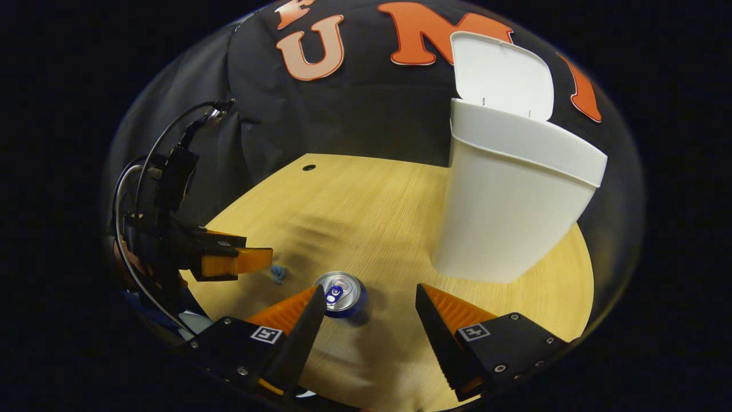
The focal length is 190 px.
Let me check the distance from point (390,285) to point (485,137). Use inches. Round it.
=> 9 in
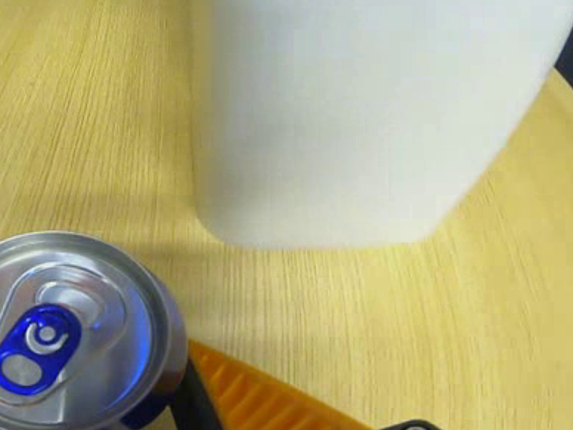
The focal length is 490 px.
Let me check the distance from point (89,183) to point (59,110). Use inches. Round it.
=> 3 in
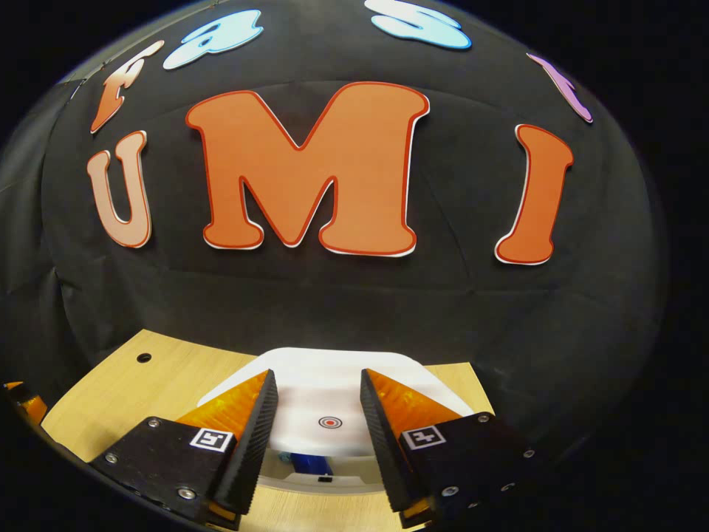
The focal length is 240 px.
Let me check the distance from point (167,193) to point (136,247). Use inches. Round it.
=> 7 in
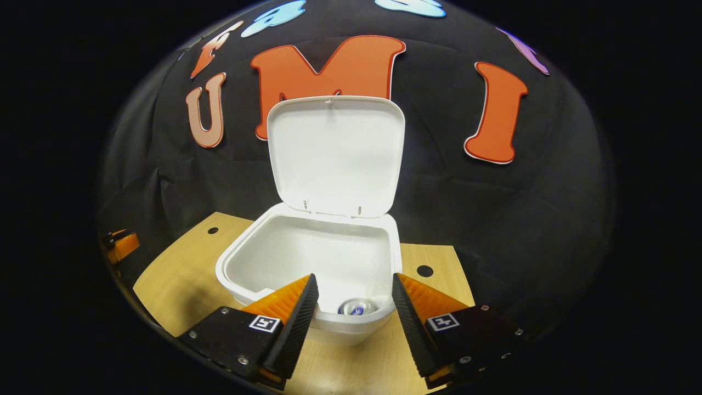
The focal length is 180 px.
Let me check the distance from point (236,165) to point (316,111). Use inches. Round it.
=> 16 in
